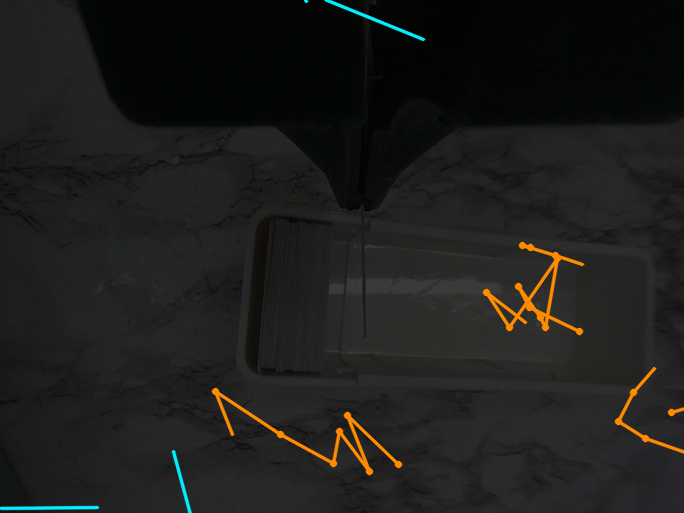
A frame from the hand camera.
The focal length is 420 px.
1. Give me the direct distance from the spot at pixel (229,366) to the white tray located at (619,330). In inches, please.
Roughly 10.9 inches in a straight line.
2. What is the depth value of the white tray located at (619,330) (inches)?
That's 11.7 inches.
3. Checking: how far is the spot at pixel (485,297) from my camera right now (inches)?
Maybe 12.6 inches.
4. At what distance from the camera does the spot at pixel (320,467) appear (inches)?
Approximately 11.5 inches.
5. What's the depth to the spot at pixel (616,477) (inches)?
The spot at pixel (616,477) sits about 13.3 inches away.
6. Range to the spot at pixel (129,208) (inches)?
It's 10.9 inches away.
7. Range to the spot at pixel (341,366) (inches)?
10.5 inches from the camera.
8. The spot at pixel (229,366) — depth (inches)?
It's 11.2 inches away.
